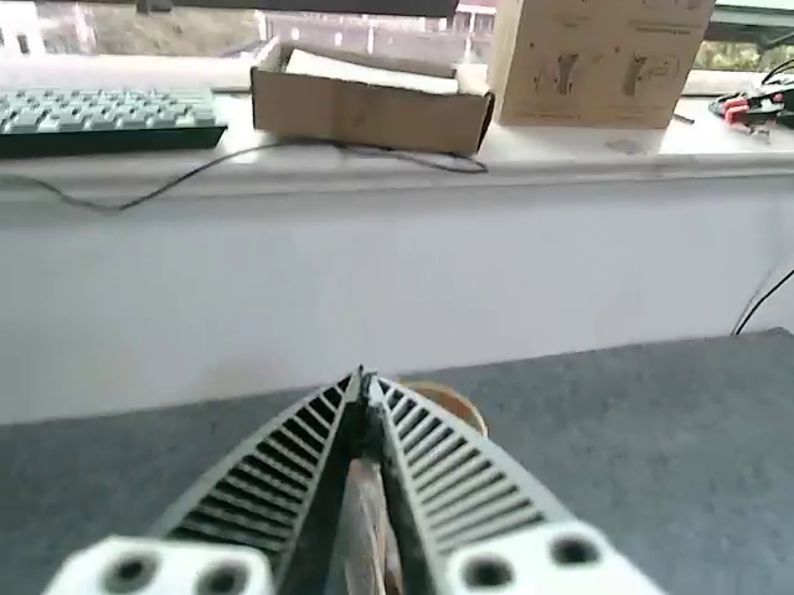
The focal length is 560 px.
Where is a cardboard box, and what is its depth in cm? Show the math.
Location: (575, 62)
Endpoints: (490, 63), (691, 63)
Span in the image = 691 − 490 = 201 px
Real span ≈ 19.9 cm
Depth = focal length × real span / span in the image = 560 × 19.9 / 201 = 55.4 cm
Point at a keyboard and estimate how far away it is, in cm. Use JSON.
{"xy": [45, 123], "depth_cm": 39.9}
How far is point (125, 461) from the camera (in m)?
0.510
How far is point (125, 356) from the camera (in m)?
0.525
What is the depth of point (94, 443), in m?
0.526
